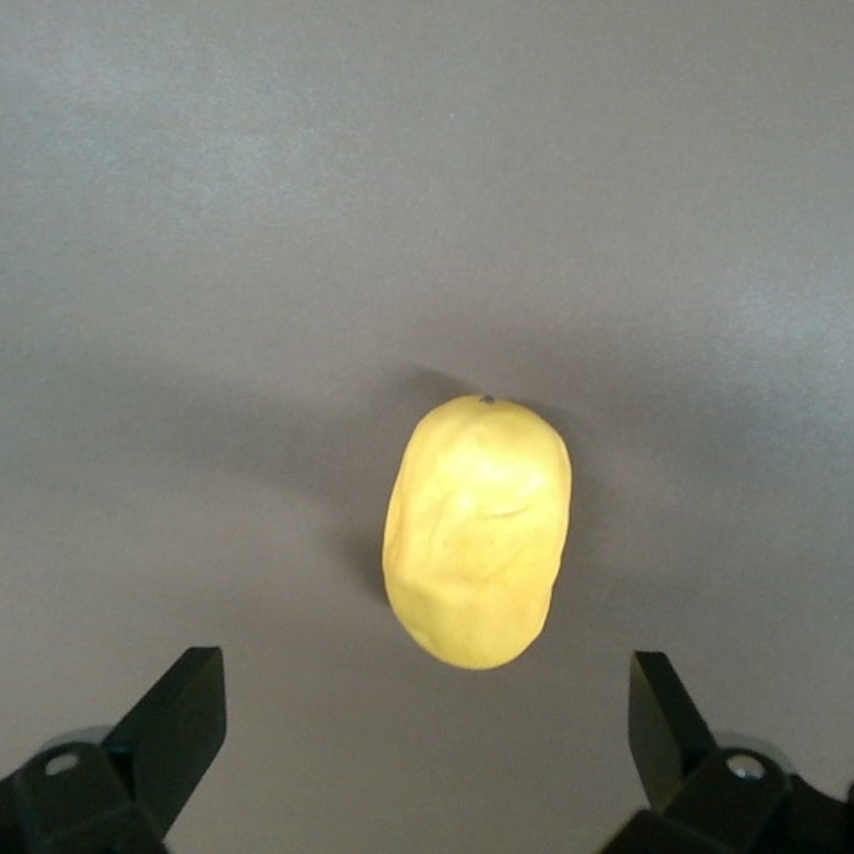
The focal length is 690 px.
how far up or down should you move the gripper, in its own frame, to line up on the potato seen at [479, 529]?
Up 1.3 in.

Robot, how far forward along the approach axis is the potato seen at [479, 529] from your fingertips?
Approx. 1.4 in.

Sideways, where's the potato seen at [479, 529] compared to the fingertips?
Right 0.5 in.

